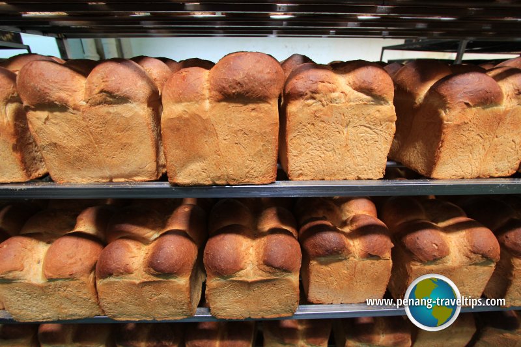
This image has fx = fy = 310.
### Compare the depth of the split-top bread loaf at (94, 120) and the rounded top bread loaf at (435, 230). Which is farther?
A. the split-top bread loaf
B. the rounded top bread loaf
B

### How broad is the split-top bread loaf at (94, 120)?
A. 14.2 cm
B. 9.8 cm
A

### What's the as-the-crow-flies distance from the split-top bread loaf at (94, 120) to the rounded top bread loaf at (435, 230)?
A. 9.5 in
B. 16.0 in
B

